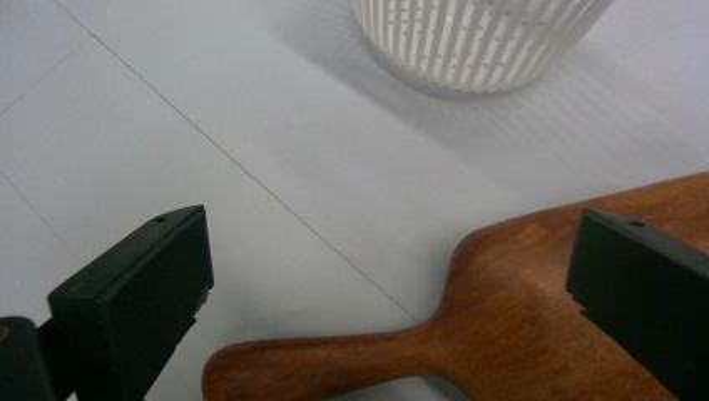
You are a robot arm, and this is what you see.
Which sits further from the lens, point x=497, y=288 or point x=149, y=81?
point x=149, y=81
depth of point x=629, y=336
In inches, please.
2.9 inches
Estimate depth: point x=607, y=87. In inches, please.
7.4 inches
